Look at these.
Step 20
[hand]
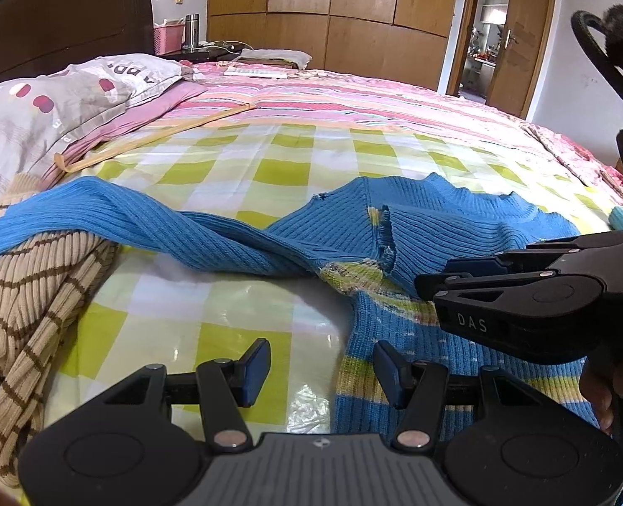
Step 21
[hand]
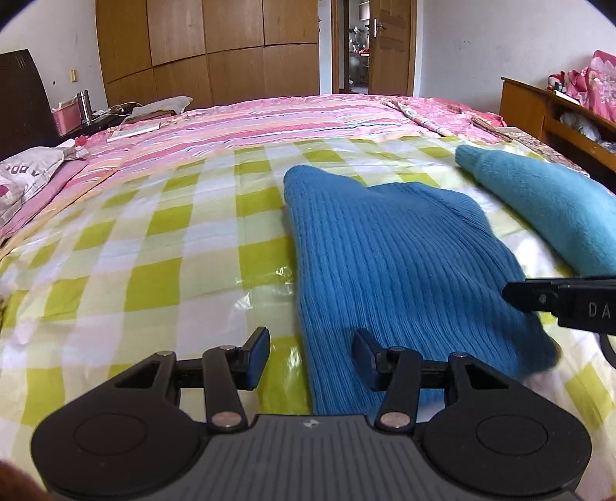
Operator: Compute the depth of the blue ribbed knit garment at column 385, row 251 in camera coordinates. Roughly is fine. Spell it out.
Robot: one hundred eighty-five millimetres
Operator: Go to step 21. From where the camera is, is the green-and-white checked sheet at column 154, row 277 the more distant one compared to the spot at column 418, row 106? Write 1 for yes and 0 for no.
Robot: 0
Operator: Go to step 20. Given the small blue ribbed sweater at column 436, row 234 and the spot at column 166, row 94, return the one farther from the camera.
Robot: the spot at column 166, row 94
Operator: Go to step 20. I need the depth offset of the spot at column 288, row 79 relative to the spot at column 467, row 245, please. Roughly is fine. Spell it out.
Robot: six hundred seventy-one millimetres
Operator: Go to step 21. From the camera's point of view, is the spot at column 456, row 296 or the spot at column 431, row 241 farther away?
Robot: the spot at column 431, row 241
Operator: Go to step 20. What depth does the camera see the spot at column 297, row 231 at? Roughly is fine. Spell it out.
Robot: two hundred forty-one millimetres
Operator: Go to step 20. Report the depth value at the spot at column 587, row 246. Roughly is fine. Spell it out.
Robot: one hundred twenty-nine millimetres
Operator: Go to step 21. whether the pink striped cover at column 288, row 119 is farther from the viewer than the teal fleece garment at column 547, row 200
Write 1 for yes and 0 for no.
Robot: 1
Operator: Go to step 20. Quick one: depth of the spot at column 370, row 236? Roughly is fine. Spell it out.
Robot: two hundred forty-three millimetres
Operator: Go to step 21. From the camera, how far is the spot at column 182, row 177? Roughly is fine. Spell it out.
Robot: four hundred twenty millimetres
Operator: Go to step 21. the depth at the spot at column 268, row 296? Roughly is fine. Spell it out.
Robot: two hundred twenty-four millimetres
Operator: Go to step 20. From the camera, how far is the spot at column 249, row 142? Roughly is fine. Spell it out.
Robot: four hundred five millimetres
